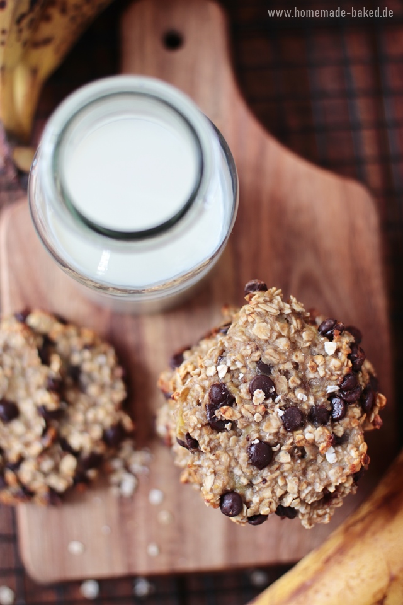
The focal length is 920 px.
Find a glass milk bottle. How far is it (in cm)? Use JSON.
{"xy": [132, 193], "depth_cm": 32.8}
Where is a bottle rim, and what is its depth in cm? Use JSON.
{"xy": [106, 93], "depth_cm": 32.8}
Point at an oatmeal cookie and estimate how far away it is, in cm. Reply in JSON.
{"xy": [272, 413], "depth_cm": 30.6}
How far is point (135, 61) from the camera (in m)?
0.38
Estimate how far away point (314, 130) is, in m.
0.42
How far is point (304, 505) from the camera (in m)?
0.31
